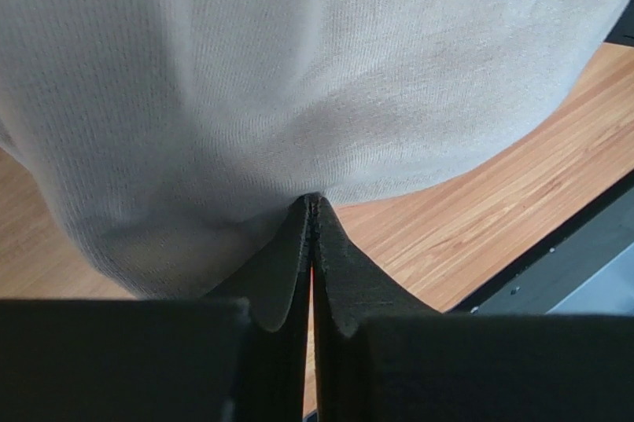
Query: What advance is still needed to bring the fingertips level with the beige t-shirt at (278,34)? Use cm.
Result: The along-axis distance from the fingertips to the beige t-shirt at (278,34) works out to 1.3cm.
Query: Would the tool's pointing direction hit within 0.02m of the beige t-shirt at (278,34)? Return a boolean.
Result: False
